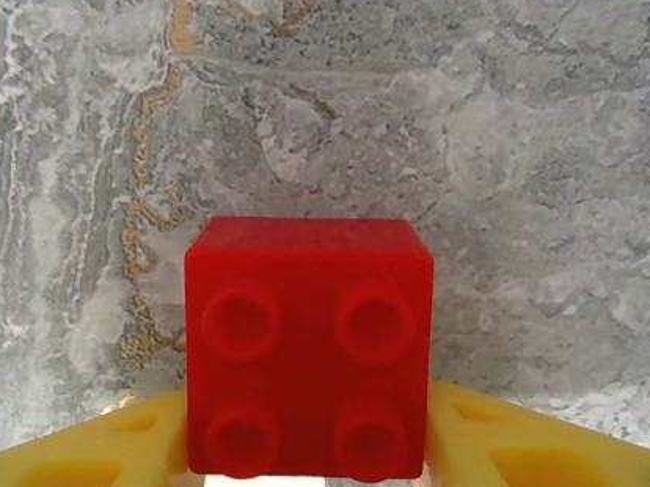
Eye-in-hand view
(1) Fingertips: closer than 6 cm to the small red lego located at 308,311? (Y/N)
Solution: Y
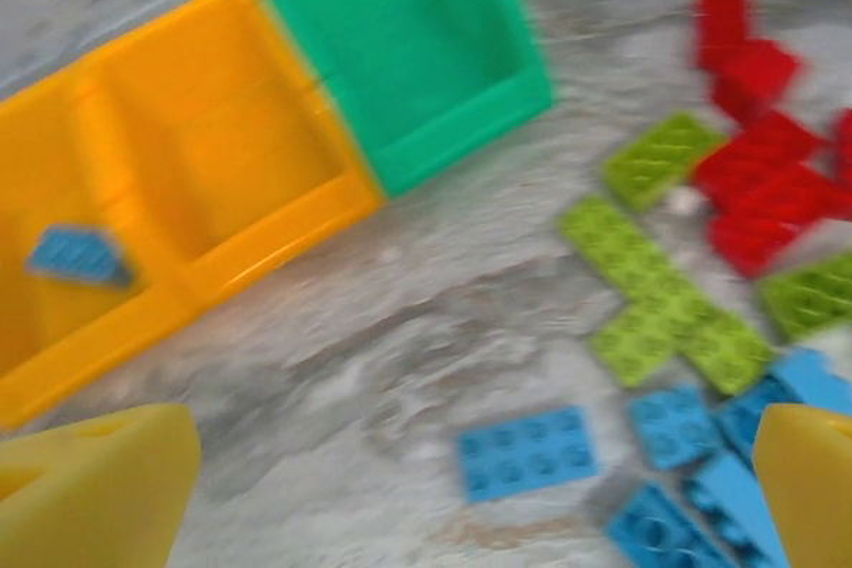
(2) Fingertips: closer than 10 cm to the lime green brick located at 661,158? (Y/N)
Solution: N
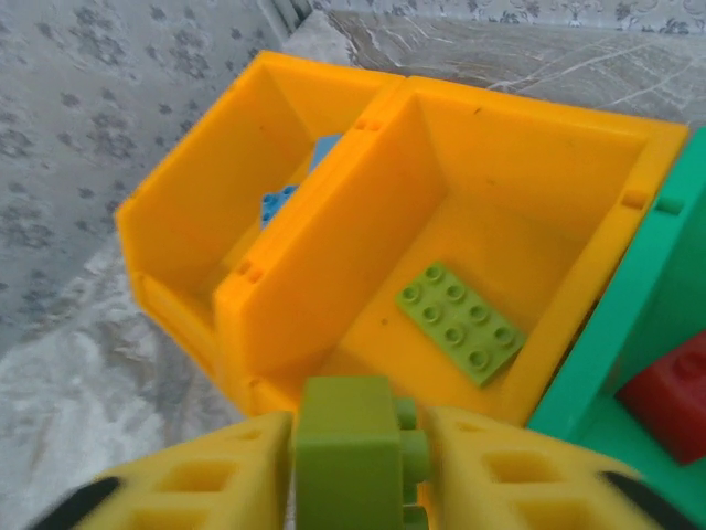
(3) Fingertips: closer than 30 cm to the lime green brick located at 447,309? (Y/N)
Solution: Y
